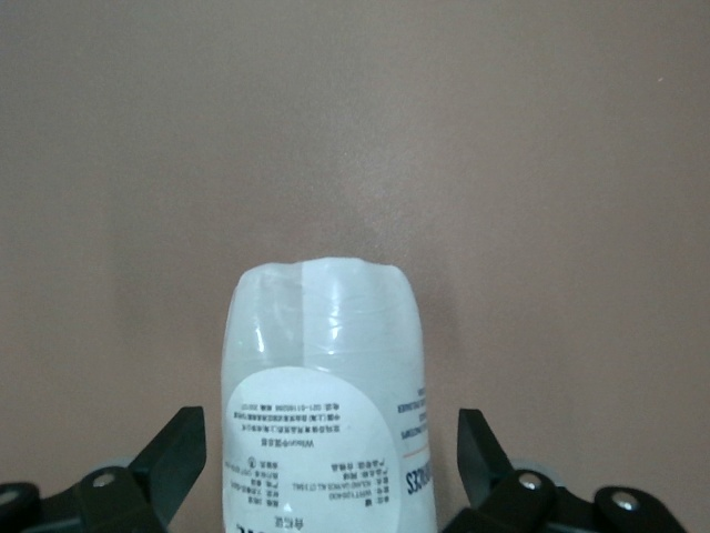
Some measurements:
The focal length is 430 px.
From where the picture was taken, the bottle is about 5.1 inches away.
